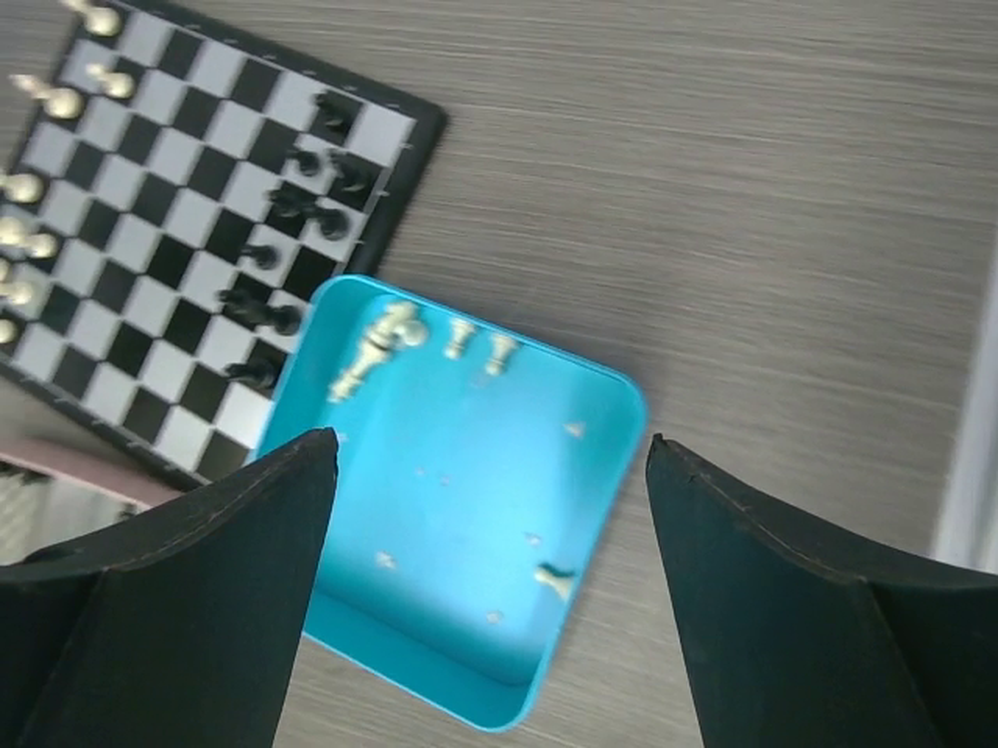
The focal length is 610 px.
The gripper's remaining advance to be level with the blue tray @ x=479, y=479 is 9.8 centimetres.
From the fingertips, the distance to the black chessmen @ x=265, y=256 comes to 27.5 centimetres.
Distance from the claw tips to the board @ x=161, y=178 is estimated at 36.3 centimetres.
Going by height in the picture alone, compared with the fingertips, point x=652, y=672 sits lower.
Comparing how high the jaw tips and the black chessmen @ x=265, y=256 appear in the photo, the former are lower.
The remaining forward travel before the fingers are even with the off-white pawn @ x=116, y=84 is 32.3 centimetres.
